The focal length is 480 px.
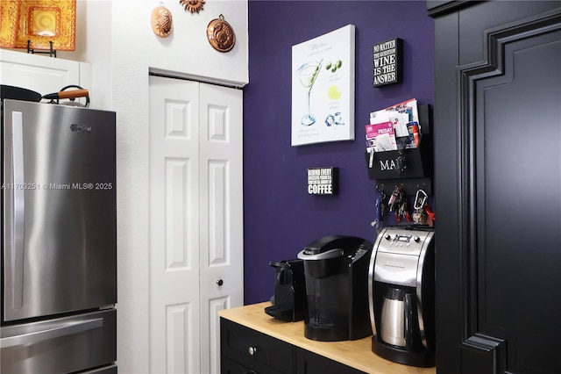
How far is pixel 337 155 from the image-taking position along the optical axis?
2.44 metres

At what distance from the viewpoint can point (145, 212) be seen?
2.62 meters

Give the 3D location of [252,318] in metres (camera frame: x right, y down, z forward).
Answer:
(-0.13, 0.61, 2.25)

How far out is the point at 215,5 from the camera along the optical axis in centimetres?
293

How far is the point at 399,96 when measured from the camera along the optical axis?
2.13 meters

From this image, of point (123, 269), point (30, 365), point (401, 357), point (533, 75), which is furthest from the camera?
point (123, 269)

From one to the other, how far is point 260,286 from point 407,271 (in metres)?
1.48

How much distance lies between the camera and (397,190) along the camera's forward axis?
207 centimetres

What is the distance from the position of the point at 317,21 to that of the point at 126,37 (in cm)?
102

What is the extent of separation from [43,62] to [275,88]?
1.25 m

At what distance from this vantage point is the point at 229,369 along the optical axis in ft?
7.55

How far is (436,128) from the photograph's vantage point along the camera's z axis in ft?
4.55

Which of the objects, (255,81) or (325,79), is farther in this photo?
(255,81)

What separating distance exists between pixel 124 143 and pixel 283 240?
103 centimetres

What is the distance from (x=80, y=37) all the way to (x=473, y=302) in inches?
101

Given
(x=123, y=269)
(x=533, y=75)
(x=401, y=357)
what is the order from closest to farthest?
(x=533, y=75) < (x=401, y=357) < (x=123, y=269)

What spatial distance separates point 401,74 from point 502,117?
3.02ft

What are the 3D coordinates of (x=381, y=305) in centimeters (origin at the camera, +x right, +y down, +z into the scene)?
(36, 42, 171)

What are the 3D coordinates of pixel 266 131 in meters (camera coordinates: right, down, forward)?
(-0.08, -0.34, 2.90)

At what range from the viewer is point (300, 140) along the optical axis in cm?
260

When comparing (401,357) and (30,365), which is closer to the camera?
(401,357)

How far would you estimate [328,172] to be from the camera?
242 centimetres
